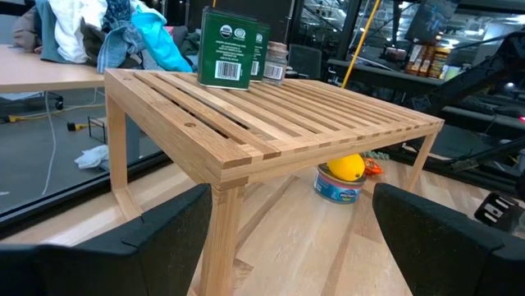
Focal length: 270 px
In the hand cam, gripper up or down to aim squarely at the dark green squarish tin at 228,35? up
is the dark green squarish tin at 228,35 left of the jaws yes
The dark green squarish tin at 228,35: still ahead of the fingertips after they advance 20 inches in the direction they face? no
